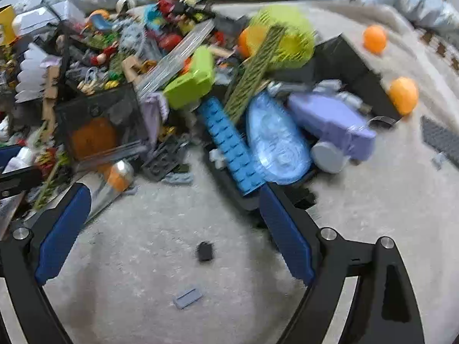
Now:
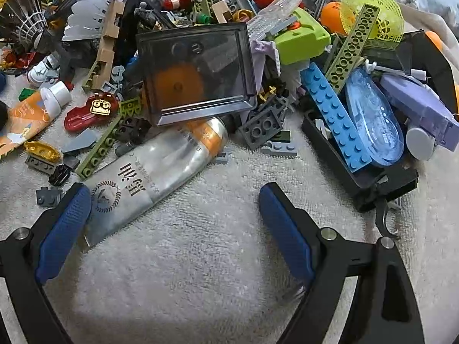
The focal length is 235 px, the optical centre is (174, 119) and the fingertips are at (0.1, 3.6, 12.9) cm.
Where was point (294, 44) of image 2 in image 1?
[179, 90]
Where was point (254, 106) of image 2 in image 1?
[151, 147]
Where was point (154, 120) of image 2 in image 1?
[74, 168]
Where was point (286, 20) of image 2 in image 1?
[179, 65]
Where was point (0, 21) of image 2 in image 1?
out of view
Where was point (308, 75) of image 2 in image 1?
[206, 111]
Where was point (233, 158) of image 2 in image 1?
[139, 190]
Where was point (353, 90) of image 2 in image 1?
[253, 115]
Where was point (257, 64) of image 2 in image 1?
[152, 112]
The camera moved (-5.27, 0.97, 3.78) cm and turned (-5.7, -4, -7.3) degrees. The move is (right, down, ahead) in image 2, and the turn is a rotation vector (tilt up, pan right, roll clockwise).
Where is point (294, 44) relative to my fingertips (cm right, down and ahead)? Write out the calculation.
In image 1: (179, 90)
Lens distortion: too large to triangulate
Estimated depth ≈ 11.9 cm
Right of the camera ≈ 7.0 cm
Down from the camera ≈ -4.4 cm
From the fingertips = (right, down, depth) - fingertips = (7.0, -4.4, 11.9) - (0.1, 3.6, 12.9) = (6.9, -8.0, -1.0) cm
Between the fingers? no
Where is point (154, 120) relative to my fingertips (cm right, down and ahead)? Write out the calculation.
In image 1: (74, 168)
Lens distortion: too large to triangulate
Estimated depth ≈ 12.5 cm
Right of the camera = (x - centre x) × depth / focal length = (154 - 174) × 12.5 / 235 = -1.1 cm
Down from the camera = (y - centre y) × depth / focal length = (120 - 119) × 12.5 / 235 = 0.1 cm
From the fingertips = (right, down, depth) - fingertips = (-1.1, 0.1, 12.5) - (0.1, 3.6, 12.9) = (-1.2, -3.5, -0.4) cm
Between the fingers? no
